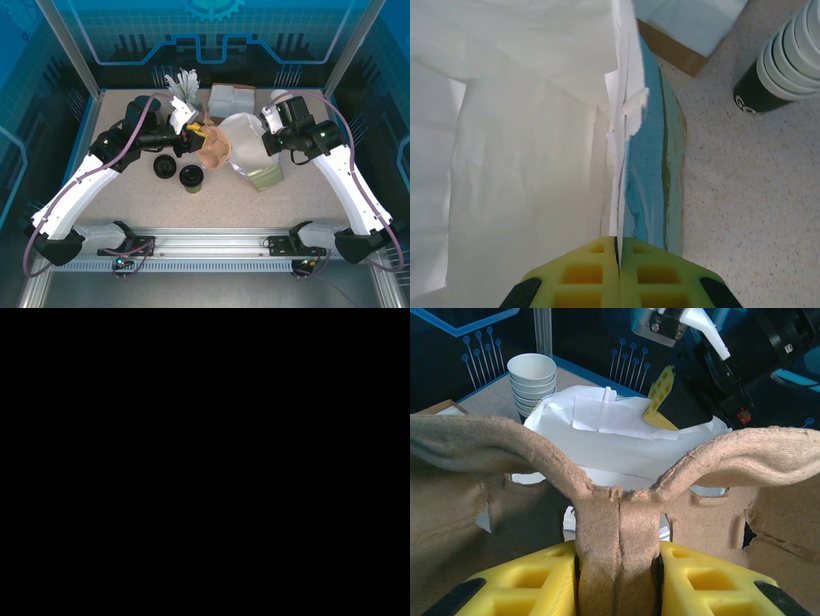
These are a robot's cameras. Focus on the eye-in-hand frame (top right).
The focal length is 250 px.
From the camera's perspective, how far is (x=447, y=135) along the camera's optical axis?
0.309 metres

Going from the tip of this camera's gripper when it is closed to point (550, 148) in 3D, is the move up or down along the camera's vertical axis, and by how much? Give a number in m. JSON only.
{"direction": "up", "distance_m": 0.045}

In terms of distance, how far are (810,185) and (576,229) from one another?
14.08 inches

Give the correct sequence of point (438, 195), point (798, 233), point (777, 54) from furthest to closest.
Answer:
point (798, 233), point (438, 195), point (777, 54)

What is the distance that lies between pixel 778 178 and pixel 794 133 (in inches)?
3.10

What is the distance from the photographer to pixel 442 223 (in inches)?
11.80

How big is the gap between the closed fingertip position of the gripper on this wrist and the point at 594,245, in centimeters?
1.5

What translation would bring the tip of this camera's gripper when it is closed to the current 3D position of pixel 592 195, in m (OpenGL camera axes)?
(-0.033, -0.018, -0.247)

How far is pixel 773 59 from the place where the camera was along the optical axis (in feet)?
0.918

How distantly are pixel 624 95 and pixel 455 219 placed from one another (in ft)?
1.016

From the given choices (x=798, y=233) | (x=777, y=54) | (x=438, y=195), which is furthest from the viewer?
(x=798, y=233)

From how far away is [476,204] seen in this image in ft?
1.018

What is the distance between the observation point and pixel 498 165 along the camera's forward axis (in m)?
0.320

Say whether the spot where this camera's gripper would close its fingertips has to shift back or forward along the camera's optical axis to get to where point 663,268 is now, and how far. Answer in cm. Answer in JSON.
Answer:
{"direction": "back", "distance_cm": 2.3}

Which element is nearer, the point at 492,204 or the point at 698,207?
the point at 492,204

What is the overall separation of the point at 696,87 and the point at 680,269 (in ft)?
1.267

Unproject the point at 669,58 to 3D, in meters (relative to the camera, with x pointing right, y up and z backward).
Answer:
(0.087, 0.158, -0.402)

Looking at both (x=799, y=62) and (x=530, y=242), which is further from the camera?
(x=530, y=242)

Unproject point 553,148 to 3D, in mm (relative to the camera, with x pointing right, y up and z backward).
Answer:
(-81, 11, -329)

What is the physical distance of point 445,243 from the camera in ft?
0.977

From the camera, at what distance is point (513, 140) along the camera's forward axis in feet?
1.053

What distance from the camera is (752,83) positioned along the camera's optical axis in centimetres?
33.0

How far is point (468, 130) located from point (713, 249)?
14.63 inches

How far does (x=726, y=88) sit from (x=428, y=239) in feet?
1.527

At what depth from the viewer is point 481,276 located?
30.1 cm

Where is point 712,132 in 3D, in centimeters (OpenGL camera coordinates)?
(15.2, 3.9, -39.4)

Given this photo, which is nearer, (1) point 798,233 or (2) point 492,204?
(2) point 492,204
